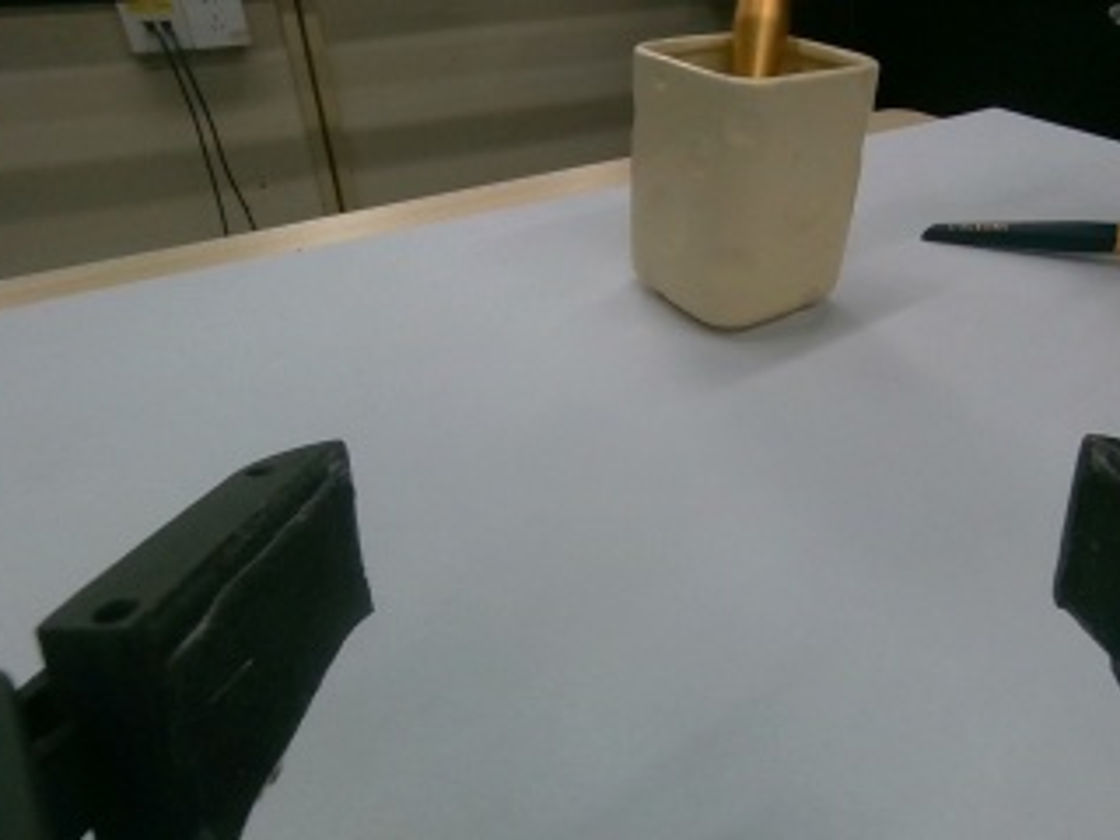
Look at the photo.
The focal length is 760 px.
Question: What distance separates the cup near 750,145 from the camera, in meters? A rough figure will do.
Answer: 0.29 meters.

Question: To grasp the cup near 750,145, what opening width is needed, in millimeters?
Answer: 96 millimeters.

